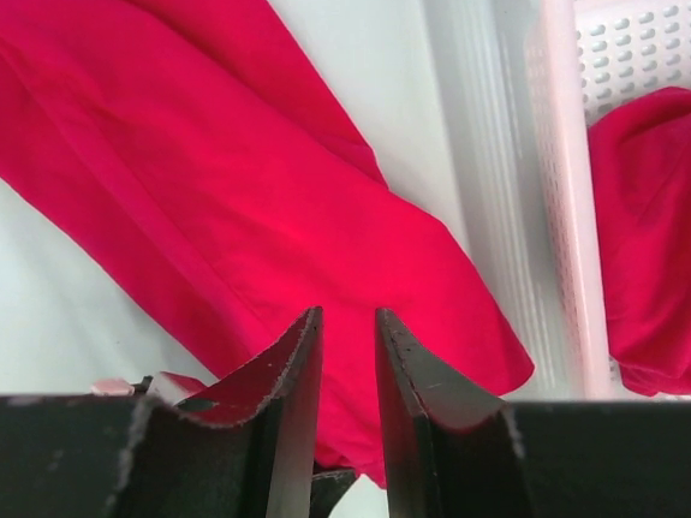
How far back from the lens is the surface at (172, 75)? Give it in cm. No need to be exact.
It's roughly 27 cm from the lens.
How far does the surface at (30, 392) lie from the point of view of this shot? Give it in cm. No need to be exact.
Maybe 32 cm.
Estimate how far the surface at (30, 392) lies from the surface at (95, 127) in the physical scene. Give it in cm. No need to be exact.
approx 19 cm
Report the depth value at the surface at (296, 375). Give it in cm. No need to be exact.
I'd estimate 9 cm.
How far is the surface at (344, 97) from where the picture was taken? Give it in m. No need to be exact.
It's roughly 0.29 m from the lens.
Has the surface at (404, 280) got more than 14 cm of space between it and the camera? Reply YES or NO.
YES
